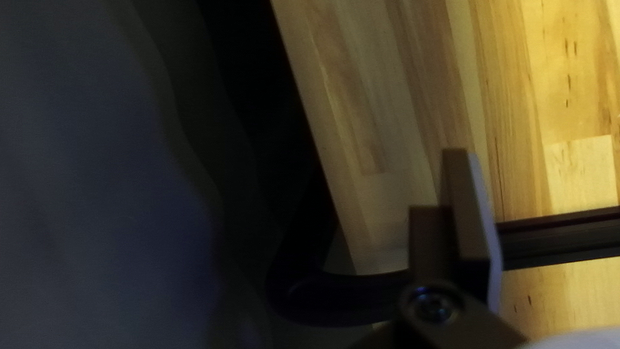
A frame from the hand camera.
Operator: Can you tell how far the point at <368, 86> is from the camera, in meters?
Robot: Looks like 0.358 m.
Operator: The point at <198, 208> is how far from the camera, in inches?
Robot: Close to 18.1 in.
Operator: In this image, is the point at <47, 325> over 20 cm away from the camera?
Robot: Yes
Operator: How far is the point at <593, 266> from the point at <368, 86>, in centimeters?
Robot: About 16.5 cm.
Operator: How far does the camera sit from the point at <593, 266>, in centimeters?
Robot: About 38.0 cm from the camera.
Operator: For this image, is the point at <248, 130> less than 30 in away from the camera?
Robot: Yes
